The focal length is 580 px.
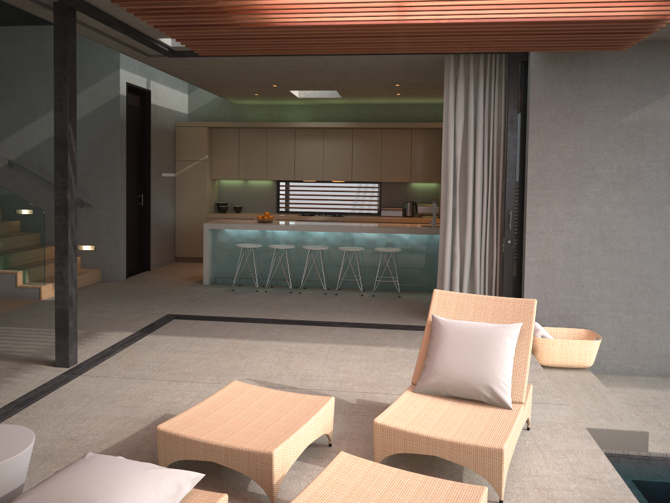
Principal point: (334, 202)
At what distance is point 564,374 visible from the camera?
528cm

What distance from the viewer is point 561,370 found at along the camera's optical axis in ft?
17.7

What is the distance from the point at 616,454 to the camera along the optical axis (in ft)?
13.3

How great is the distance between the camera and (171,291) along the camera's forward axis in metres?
7.95

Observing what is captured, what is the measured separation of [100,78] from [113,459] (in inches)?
287

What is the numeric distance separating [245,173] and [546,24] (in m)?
7.13

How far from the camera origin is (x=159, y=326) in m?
6.10

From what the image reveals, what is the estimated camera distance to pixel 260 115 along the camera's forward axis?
432 inches

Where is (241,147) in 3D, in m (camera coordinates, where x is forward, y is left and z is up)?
(10.63, 1.71, 1.03)

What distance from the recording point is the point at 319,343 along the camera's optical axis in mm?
5605

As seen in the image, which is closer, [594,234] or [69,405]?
[69,405]

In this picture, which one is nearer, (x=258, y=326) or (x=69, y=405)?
(x=69, y=405)

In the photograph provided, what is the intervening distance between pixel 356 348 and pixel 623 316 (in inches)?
104

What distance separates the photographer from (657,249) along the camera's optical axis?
5619 millimetres

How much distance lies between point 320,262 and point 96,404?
4633 mm

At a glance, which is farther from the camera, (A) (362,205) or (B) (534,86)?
(A) (362,205)

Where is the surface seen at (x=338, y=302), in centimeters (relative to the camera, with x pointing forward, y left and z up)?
(736, -5, -127)

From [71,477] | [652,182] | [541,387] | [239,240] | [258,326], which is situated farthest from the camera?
[239,240]

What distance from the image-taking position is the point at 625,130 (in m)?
5.61

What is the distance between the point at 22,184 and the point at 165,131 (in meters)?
2.44

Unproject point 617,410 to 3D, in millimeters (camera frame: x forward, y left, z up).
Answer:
(4466, -2186, -1600)

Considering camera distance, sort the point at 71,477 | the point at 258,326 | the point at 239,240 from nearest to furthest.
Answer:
the point at 71,477, the point at 258,326, the point at 239,240

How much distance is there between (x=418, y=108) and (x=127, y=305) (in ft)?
20.2
